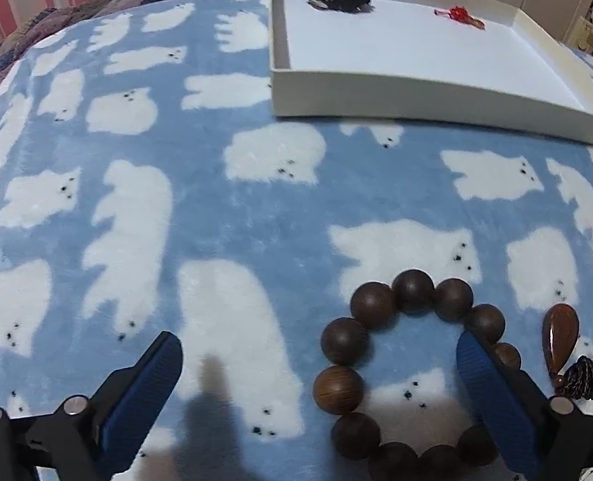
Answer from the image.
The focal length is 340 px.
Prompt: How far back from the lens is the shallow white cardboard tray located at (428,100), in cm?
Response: That's 18.9 centimetres.

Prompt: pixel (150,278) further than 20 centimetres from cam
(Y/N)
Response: N.

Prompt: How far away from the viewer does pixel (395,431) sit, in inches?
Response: About 4.6 inches from the camera.

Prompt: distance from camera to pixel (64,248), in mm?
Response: It's about 152 millimetres away.

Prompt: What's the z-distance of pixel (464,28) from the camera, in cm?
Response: That's 29.9 centimetres.

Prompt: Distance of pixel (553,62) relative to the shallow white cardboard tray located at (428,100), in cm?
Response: Approximately 26.2 centimetres.

